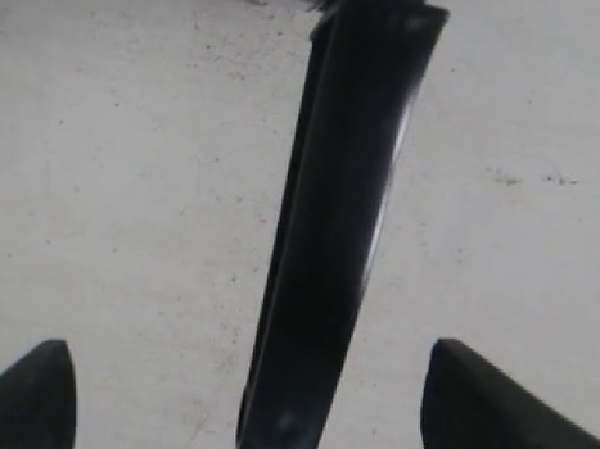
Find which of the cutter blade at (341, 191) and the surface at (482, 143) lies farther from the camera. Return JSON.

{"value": "surface at (482, 143)"}

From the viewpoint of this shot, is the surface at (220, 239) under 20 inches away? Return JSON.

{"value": true}

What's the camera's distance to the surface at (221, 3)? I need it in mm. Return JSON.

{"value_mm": 181}

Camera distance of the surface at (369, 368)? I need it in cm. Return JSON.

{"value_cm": 21.2}

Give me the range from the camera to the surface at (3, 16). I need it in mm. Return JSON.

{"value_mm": 178}

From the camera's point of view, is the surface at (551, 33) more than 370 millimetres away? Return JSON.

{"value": false}

